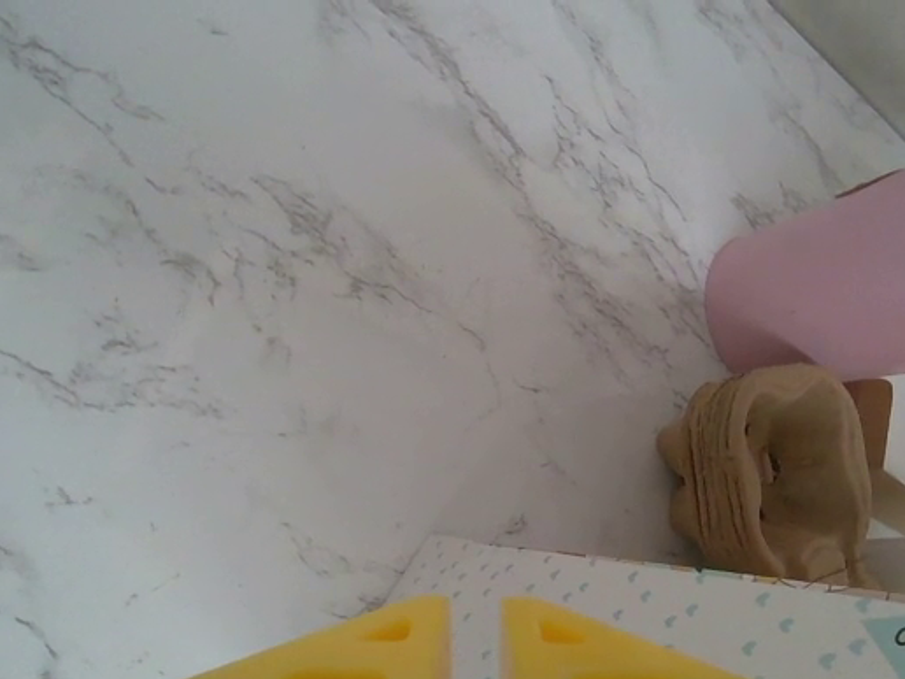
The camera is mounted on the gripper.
sideways move to the pink cup near <872, 285> (m) ... 0.19 right
the pink cup near <872, 285> approach depth from the jaw tips (m) ... 0.26
